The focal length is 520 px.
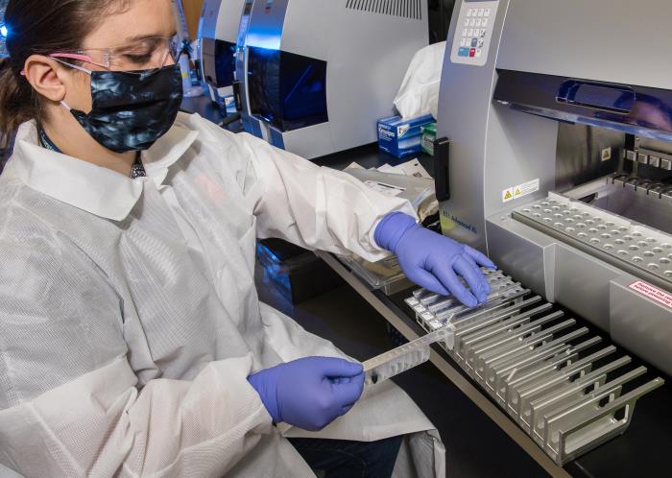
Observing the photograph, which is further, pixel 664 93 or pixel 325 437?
pixel 325 437

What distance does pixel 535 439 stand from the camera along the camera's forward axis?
0.68 m

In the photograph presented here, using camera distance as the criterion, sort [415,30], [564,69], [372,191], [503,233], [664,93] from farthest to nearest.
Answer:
[415,30] > [372,191] > [503,233] > [564,69] > [664,93]

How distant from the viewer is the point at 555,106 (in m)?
0.80

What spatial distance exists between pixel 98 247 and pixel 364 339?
1357 millimetres

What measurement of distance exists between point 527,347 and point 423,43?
1.24m

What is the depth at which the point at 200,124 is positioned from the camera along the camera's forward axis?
3.69ft

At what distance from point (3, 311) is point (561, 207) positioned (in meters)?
0.90

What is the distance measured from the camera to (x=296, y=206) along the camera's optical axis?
1.17 m

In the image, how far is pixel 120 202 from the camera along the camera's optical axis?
0.84 metres

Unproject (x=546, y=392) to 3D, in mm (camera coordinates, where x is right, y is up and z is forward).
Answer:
(287, -208, 702)

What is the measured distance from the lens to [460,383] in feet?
2.82

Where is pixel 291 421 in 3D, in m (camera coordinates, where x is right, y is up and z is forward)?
(-0.07, -0.30, 0.84)

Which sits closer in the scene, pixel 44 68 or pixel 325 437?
pixel 44 68

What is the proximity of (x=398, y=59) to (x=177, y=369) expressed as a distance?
1236 millimetres

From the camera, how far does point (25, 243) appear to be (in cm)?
72

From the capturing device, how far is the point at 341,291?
225 cm

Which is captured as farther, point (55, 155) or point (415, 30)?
point (415, 30)

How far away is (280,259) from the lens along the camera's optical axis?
2.01 m

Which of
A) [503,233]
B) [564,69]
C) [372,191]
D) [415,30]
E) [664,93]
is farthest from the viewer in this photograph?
[415,30]

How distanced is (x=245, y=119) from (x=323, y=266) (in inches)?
25.8

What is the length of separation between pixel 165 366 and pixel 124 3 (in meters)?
0.59

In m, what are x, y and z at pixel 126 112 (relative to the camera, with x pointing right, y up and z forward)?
(-0.36, 0.22, 0.89)
